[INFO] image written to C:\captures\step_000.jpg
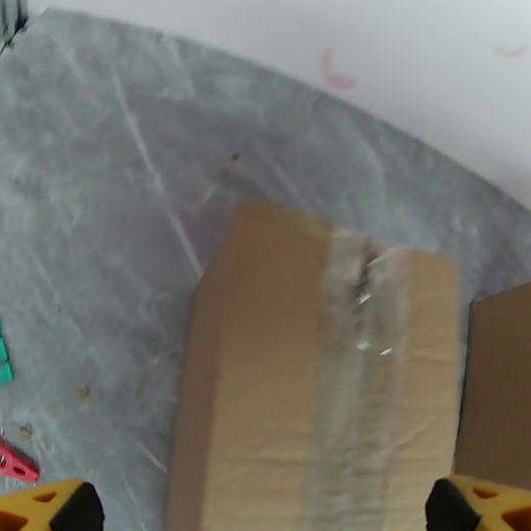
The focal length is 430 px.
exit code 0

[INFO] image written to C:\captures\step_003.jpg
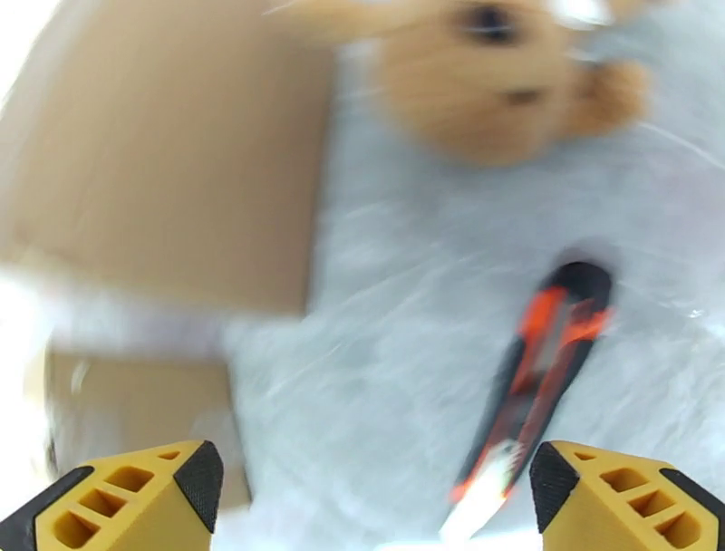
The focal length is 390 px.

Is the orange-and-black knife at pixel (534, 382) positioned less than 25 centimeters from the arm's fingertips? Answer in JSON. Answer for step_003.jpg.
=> {"value": true}
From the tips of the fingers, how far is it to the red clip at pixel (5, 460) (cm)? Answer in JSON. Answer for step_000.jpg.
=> {"value_cm": 27.4}
